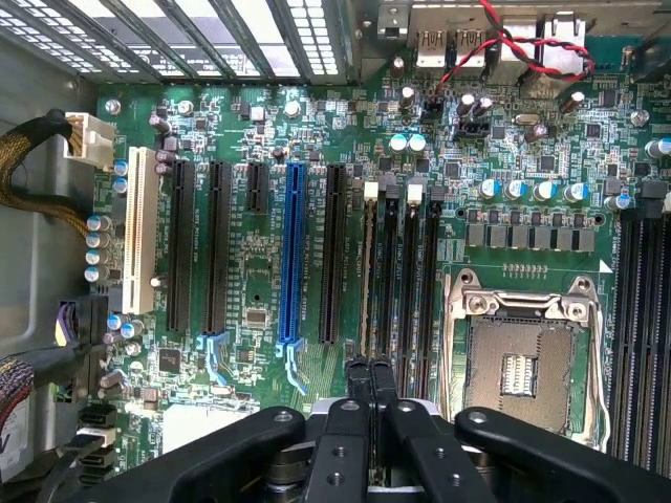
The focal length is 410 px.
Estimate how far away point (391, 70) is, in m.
0.204
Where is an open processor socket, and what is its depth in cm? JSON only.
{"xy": [519, 367], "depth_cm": 20.3}
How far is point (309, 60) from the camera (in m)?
0.185
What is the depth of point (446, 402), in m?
0.204
